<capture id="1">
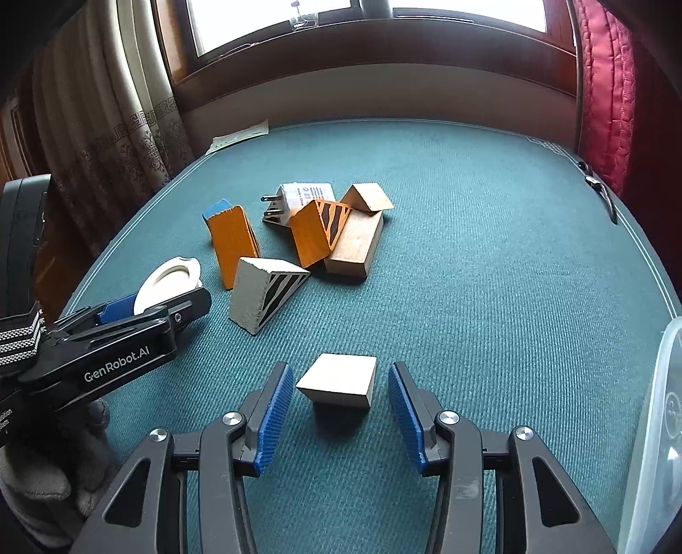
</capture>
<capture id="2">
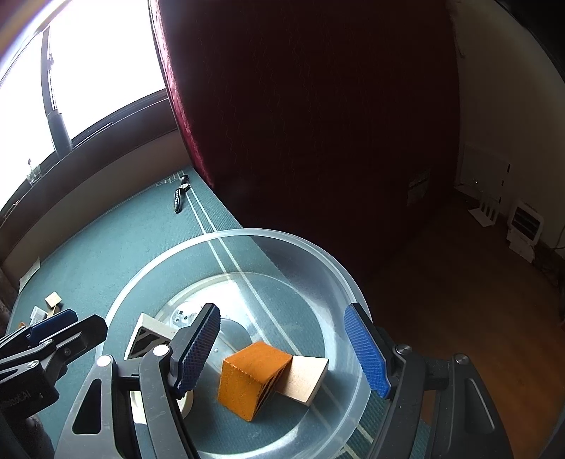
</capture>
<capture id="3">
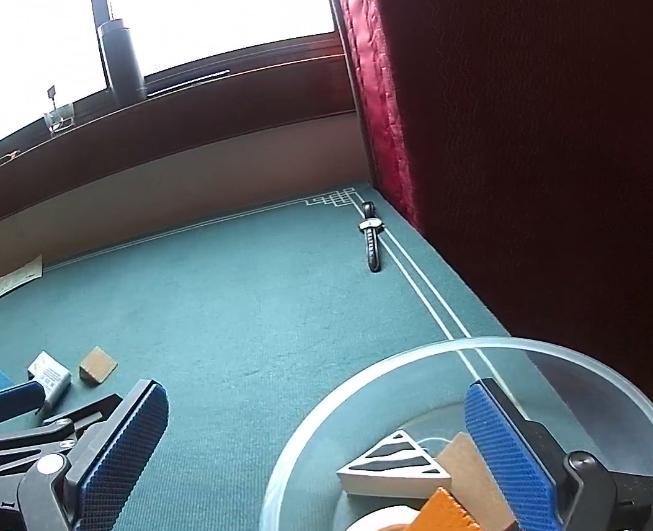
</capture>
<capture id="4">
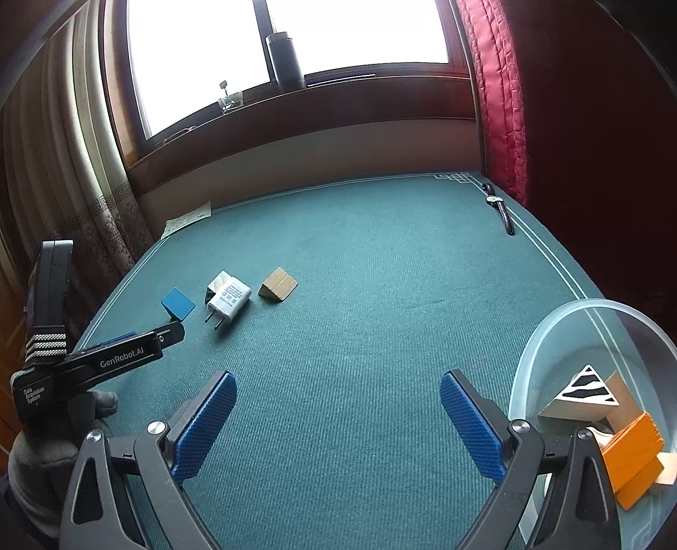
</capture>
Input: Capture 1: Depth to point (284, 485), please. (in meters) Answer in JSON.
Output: {"value_m": 0.099}
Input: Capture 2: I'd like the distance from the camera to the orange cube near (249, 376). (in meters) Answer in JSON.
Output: {"value_m": 0.108}
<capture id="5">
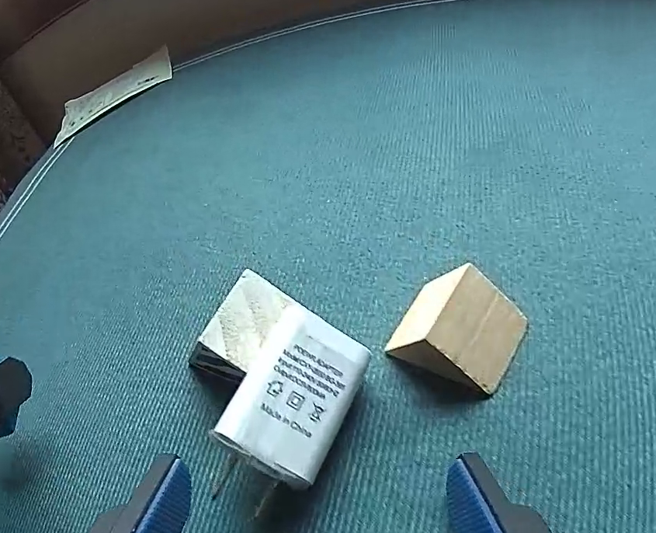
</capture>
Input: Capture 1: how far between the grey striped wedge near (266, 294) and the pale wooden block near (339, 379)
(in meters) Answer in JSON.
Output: {"value_m": 0.070}
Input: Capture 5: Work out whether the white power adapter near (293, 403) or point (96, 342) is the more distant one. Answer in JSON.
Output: {"value": "point (96, 342)"}
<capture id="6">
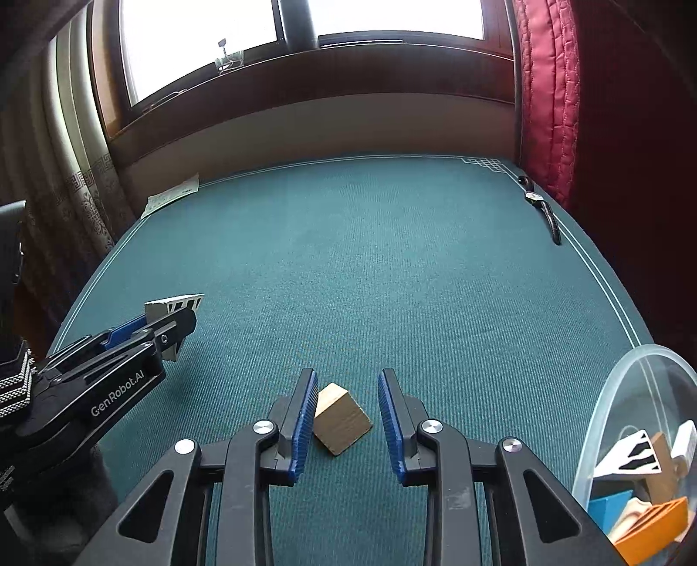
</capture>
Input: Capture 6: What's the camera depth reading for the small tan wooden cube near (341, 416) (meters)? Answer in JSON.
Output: {"value_m": 0.128}
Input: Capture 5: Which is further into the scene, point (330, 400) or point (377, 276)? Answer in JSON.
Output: {"value": "point (377, 276)"}
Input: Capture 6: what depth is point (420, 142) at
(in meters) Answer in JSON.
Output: {"value_m": 0.453}
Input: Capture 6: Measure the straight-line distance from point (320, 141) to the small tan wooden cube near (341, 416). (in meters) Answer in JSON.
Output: {"value_m": 0.518}
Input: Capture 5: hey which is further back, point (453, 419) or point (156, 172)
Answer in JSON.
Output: {"value": "point (156, 172)"}
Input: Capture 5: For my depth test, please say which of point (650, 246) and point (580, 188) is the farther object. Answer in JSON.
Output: {"value": "point (580, 188)"}
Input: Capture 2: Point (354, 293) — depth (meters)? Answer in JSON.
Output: {"value_m": 0.132}
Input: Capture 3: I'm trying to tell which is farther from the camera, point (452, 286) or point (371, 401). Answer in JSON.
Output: {"value": "point (452, 286)"}
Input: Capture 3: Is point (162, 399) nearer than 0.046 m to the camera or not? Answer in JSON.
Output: {"value": false}
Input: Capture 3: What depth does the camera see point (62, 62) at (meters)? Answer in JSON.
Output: {"value_m": 0.593}
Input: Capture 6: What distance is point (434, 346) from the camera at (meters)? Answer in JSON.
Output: {"value_m": 0.174}
